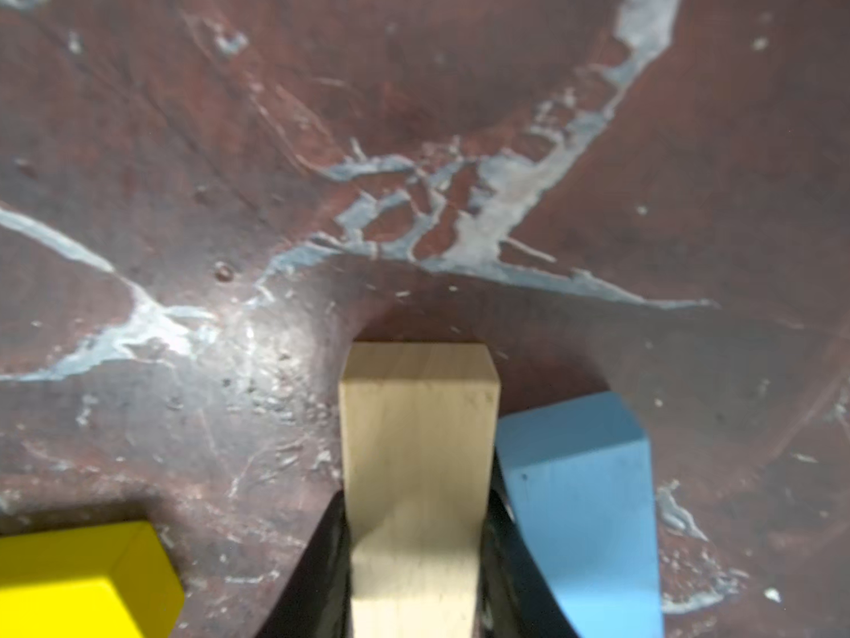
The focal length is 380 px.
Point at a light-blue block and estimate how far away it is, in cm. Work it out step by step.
Position in the image: (575, 446)
Edge pixels: (524, 540), (654, 509)
Span in the image = sqrt((654 - 524)^2 + (540 - 509)^2) = 134 px
Real span ≈ 2.7 cm
Depth = focal length * real span / span in the image = 380 * 2.7 / 134 = 7.7 cm
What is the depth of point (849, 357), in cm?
8.3
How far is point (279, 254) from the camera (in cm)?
7.6
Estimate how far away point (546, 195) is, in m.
0.072
